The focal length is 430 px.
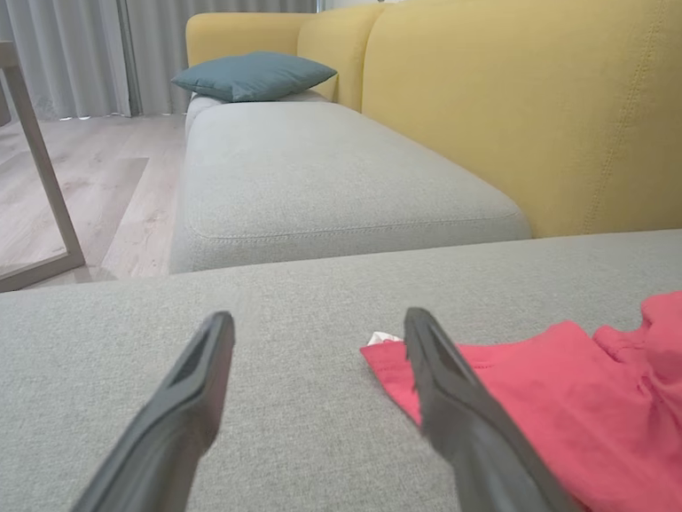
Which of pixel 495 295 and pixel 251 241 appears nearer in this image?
pixel 495 295

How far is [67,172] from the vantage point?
1988 mm

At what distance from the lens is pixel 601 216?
0.675 meters

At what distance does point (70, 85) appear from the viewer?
125.47 inches

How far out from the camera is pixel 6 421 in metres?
0.237

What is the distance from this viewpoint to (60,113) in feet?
10.595

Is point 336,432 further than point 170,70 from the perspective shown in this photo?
No

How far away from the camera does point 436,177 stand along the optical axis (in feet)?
2.527

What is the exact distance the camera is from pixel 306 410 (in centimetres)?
25.0

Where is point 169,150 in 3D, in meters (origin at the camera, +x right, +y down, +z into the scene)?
(-0.955, -0.589, 2.399)

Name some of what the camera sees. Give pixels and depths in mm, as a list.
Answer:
- garment (680, 427): 170 mm

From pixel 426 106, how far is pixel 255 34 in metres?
1.873

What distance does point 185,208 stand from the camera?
0.699 m

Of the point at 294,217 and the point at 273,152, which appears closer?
the point at 294,217

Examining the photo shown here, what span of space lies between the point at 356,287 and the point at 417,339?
0.290m

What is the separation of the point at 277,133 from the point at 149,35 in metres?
2.876

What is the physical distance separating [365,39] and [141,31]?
2404 millimetres

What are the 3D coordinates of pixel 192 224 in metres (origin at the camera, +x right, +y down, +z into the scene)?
(-0.217, -0.046, 0.628)
